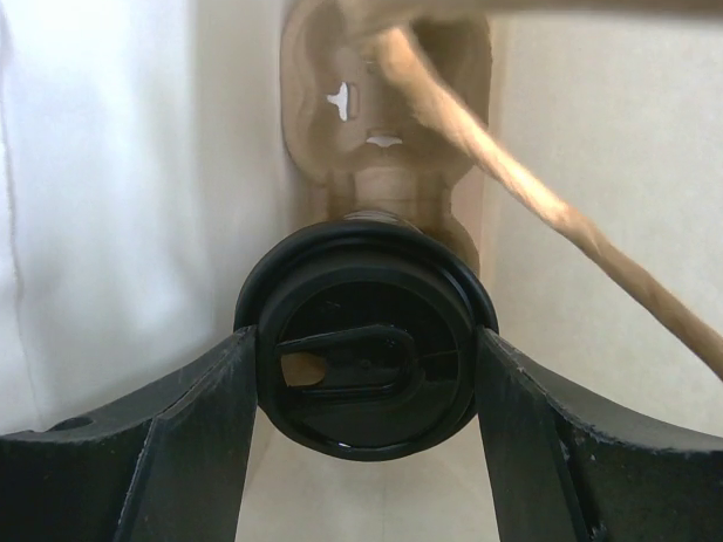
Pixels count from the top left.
Along the viewing direction, how far away is the surface at (394, 323) (centimeters)? Reply in plain English.
From the lens, the surface at (394, 323) is about 13.8 cm away.
For this image, determine the depth of the cup at (363, 366). Use centimeters. Reply in plain English.
The distance from the camera to the cup at (363, 366) comes out to 14.2 cm.
Distance from camera to the surface at (355, 409): does it exceed 30 cm?
No.
